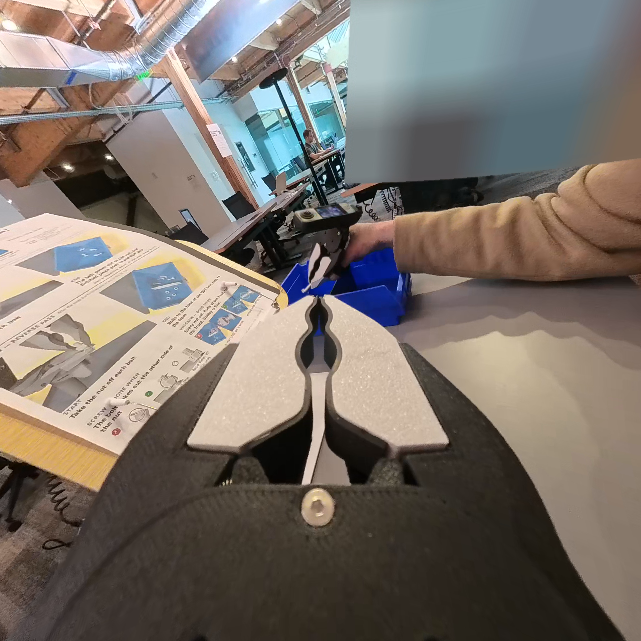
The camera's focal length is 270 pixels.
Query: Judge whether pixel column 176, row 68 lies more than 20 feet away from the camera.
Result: No
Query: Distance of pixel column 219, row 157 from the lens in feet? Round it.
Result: Roughly 13 feet
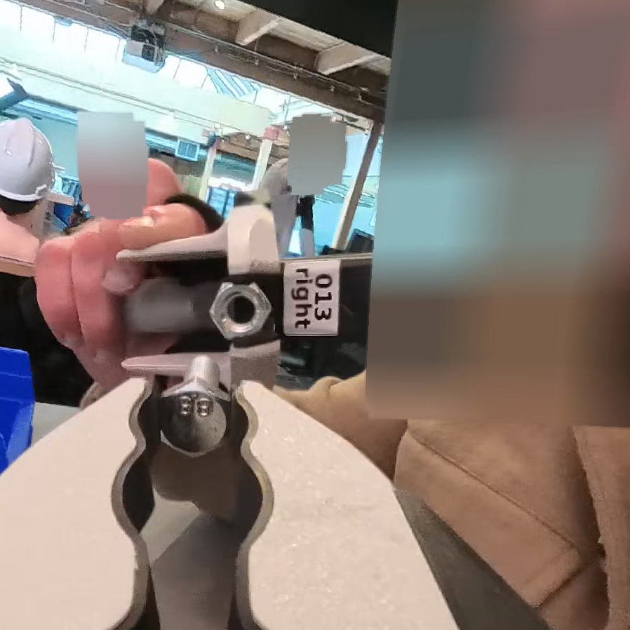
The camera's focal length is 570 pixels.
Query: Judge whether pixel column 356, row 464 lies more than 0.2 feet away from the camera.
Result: Yes
